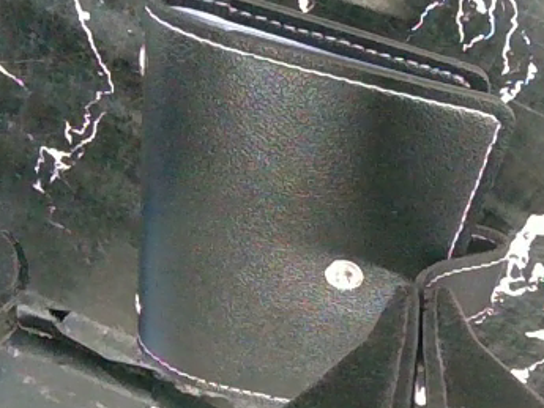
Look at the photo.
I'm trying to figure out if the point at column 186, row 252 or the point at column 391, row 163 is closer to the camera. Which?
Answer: point at column 391, row 163
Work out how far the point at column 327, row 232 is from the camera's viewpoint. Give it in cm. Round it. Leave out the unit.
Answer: 15
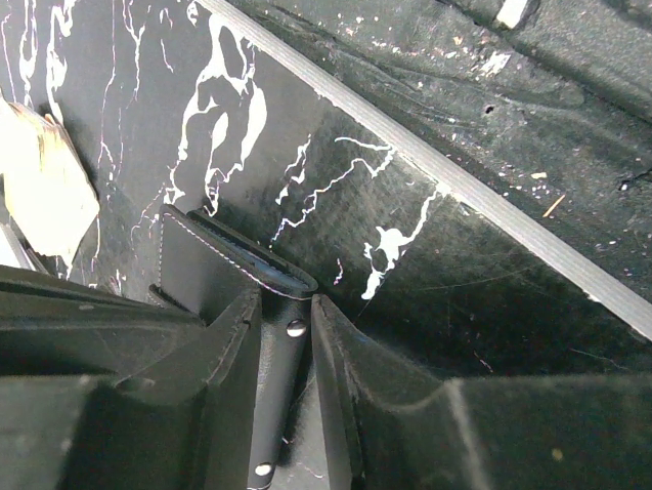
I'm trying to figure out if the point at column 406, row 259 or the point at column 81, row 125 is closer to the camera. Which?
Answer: point at column 406, row 259
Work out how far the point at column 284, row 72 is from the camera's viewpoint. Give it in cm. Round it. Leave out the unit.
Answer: 14
